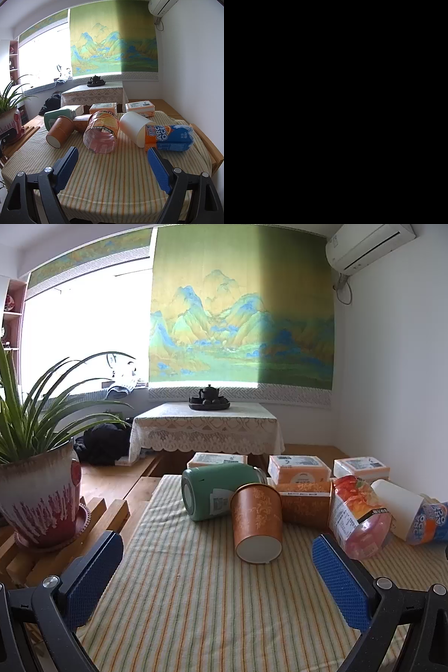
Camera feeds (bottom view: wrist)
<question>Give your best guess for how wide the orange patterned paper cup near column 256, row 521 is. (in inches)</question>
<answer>2.3 in.</answer>
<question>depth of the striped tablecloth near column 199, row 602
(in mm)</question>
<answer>206 mm.</answer>
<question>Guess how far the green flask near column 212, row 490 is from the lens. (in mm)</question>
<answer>313 mm.</answer>
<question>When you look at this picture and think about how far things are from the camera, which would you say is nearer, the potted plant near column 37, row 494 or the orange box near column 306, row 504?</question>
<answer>The potted plant.</answer>
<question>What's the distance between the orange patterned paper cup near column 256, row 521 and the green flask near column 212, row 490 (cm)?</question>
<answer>8.4 cm.</answer>
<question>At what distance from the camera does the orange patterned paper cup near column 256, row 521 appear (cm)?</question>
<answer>25.3 cm.</answer>
